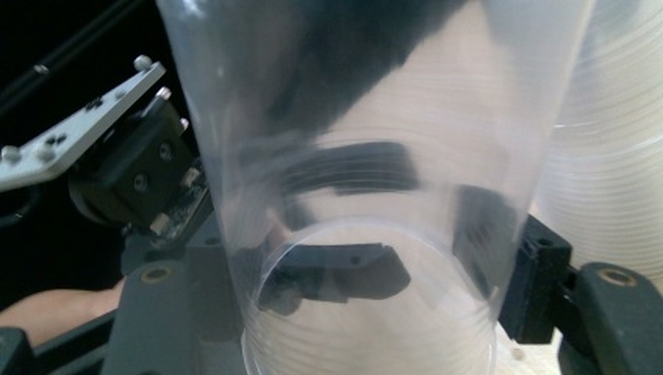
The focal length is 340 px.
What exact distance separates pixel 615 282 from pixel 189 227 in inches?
6.17

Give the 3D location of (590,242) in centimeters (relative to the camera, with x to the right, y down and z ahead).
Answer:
(12.9, 2.8, 16.8)

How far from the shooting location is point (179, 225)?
164 mm

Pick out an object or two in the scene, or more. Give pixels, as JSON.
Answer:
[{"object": "cup", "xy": [376, 194]}]

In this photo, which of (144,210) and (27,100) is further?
(27,100)

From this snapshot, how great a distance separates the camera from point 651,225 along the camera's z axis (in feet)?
0.495

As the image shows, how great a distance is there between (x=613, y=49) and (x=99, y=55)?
96.3 centimetres

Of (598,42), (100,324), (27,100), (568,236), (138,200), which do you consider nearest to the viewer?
(100,324)

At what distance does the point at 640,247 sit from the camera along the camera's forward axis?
15.8cm

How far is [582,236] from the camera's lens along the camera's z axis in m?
0.169

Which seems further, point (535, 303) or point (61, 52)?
point (61, 52)

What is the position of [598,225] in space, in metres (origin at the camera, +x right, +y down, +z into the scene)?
(0.124, 0.018, 0.157)

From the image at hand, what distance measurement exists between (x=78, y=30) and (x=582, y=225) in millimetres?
995

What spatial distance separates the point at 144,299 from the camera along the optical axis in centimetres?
5.9

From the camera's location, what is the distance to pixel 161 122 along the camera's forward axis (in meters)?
0.167

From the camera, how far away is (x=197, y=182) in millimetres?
179

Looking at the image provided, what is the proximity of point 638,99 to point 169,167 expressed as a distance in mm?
199

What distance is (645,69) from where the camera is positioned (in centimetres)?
11.7
